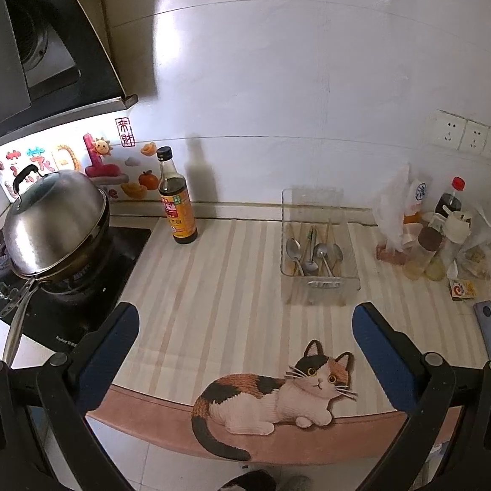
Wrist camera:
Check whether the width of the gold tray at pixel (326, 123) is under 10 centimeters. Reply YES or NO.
No gold tray in this image
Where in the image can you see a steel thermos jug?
Steel thermos jug not found
I'd like to know the width of the soy sauce bottle at pixel (176, 203). Give it in cm.
6.3 centimeters
